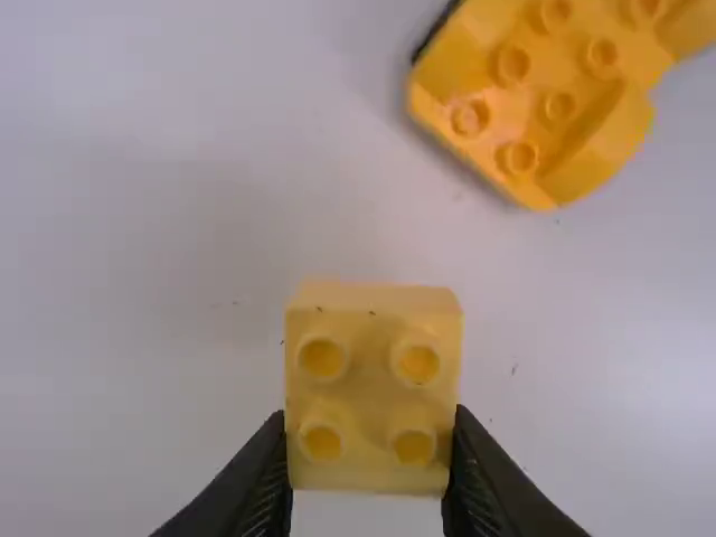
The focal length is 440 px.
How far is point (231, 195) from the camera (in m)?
0.137
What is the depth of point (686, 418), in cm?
15.8
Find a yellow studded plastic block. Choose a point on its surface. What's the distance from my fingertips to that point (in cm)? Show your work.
Where the fingertips would meet: at (369, 431), depth ≈ 9.5 cm
Yellow studded plastic block: at (374, 349), depth ≈ 7.8 cm
Forward = object depth - fingertip depth = 7.8 - 9.5 = -1.7 cm
Right of the fingertips ≈ 0.1 cm
Down from the fingertips ≈ -2.1 cm
Distance = √(forward² + right² + down²) = √((-1.7)² + 0.1² + (-2.1)²) = 2.7 cm
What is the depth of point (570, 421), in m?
0.156
